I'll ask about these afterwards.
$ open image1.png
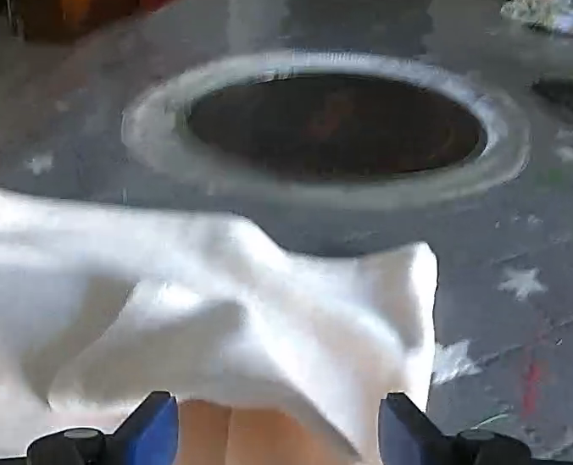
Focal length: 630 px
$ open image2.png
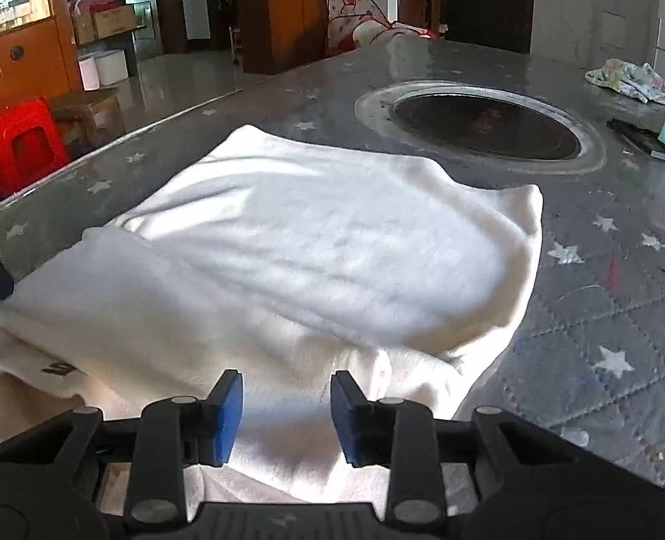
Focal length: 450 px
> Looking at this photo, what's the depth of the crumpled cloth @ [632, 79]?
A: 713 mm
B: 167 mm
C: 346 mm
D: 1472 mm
A
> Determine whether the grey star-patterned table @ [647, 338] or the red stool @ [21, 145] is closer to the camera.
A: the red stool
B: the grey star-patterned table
B
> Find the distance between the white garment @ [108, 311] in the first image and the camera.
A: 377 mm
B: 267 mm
B
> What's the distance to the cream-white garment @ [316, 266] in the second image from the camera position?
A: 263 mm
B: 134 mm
A
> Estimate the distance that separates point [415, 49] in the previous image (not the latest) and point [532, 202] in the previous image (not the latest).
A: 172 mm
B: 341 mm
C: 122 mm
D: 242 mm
B
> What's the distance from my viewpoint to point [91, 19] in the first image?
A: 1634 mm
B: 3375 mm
B
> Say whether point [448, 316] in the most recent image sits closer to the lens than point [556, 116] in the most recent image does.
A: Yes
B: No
A
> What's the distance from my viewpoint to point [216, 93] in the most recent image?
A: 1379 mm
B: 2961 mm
B
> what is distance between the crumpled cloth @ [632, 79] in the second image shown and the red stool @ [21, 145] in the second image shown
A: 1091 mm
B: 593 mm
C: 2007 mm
C
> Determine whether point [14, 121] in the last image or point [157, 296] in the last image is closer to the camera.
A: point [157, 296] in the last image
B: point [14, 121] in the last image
A
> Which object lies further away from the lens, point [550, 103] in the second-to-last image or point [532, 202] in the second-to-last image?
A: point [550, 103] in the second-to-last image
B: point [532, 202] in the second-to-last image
A
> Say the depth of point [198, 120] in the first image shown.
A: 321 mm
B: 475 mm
B
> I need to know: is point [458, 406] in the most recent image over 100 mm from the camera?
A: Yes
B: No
A
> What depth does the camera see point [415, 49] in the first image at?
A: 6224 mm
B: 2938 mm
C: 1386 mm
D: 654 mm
D
